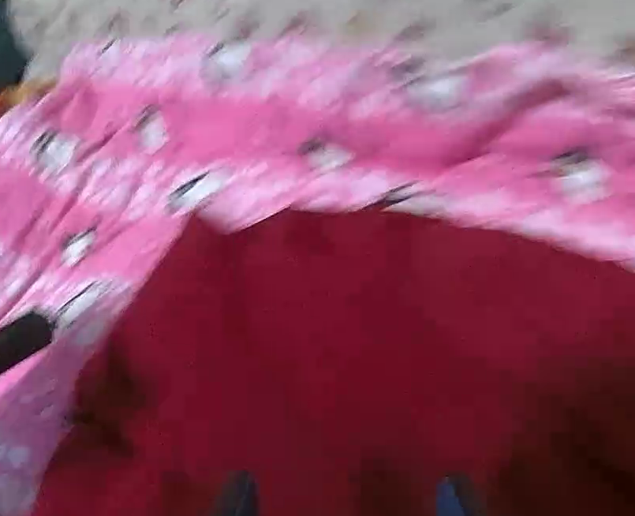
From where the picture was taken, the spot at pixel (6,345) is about 163 millimeters away.
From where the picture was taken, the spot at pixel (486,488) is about 154 millimeters away.
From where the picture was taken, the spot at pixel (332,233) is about 285 millimeters away.
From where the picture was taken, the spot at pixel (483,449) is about 165 millimeters away.
